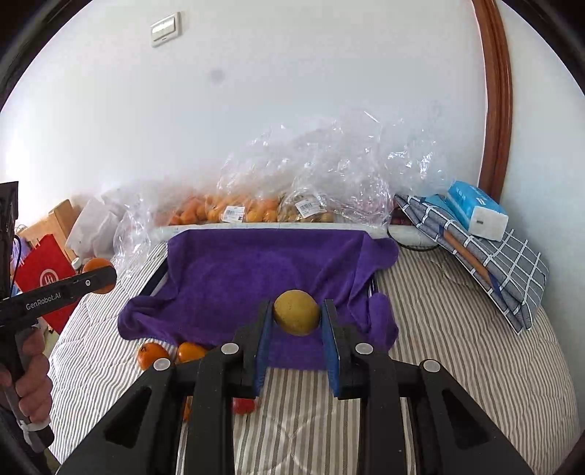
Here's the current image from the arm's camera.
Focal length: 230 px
1. For this image, determine the depth of the spot at pixel [433, 225].
Roughly 31 cm.
2. please estimate depth for the yellow-green round fruit @ [297, 312]
Roughly 11 cm.
3. So how far away from us is the small red fruit @ [244, 405] in this picture?
Roughly 17 cm.
4. please estimate depth for the spot at pixel [342, 263]
Roughly 32 cm.
5. what is distance between the yellow-green round fruit @ [297, 312] and the spot at pixel [181, 124]
Roughly 55 cm.
6. Guess how far the spot at pixel [485, 223] is from the lens.
Roughly 29 cm.
7. how far is the small red fruit @ [244, 405] from the spot at pixel [342, 263] in real life
Roughly 23 cm.
